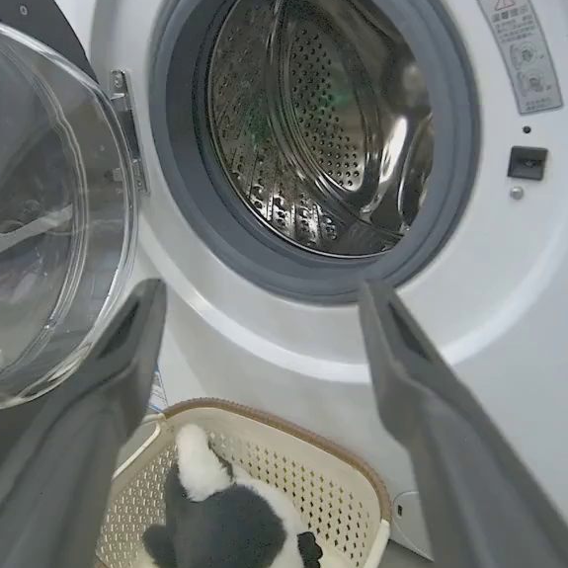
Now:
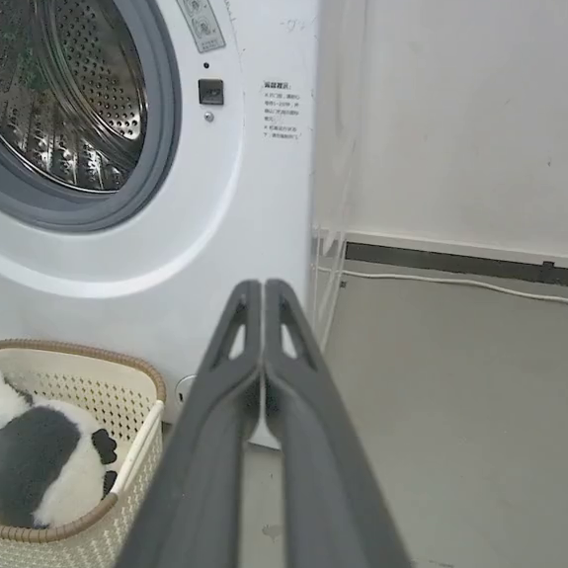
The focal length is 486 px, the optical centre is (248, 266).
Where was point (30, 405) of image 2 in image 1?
[231, 479]
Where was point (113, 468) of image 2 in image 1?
out of view
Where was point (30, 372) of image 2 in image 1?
[231, 437]
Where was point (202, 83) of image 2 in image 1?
[516, 151]
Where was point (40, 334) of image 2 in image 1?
[248, 399]
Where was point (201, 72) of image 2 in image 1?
[517, 138]
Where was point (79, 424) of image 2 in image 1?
[285, 520]
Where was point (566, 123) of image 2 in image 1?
out of view
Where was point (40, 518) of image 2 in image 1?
out of view
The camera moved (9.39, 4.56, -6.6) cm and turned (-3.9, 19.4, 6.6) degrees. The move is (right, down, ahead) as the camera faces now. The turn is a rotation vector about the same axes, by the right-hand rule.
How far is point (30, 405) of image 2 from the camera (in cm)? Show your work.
In image 1: (231, 479)
Lens distortion: small
With the camera's turn undone = (231, 479) rotated by (3.9, -19.4, -6.6) degrees = (85, 463)
Disparity in y = 463 - 405 = 58 px
Pixels from centre = 463 - 266 = 197 px
Depth = (focal length * move down - pixels from centre * move ahead) / disparity = (486 * 4.56 - 197 * (-6.6)) / 58 = (2216.16 - (-1300.2)) / 58 = 3516.36 / 58 = 60.6 cm
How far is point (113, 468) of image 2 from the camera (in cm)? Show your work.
In image 1: out of view, so can't triangulate
Depth by eye: about 60.5 cm
